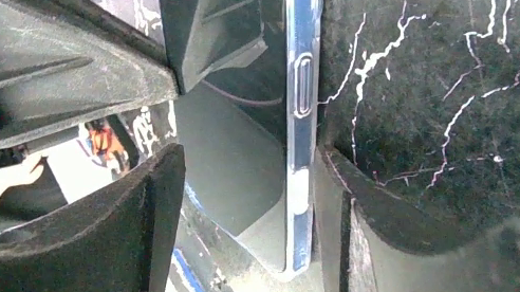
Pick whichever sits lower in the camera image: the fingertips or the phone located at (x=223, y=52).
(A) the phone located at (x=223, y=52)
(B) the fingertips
(B) the fingertips
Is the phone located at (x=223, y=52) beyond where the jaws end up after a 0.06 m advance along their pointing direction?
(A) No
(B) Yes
(A) No
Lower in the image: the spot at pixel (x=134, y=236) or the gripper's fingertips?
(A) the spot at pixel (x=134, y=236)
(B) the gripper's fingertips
(A) the spot at pixel (x=134, y=236)
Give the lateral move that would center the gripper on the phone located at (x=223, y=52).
Left 0.007 m.
